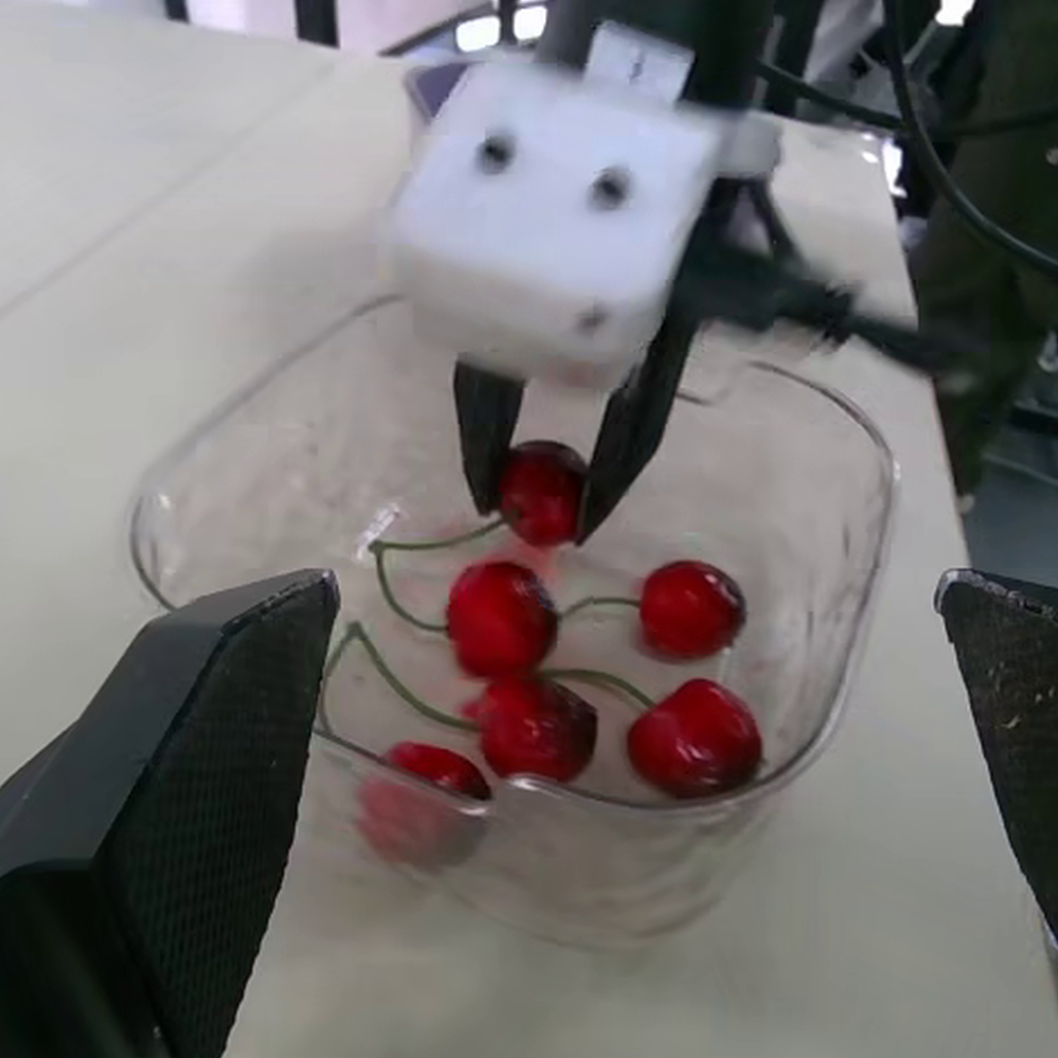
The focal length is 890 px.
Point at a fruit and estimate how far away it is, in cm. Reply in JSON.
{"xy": [499, 605], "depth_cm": 22.7}
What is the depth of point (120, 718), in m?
0.065
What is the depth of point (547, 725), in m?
0.211
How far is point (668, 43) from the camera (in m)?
0.158
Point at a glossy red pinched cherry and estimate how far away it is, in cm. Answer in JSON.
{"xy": [695, 745], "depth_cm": 21.2}
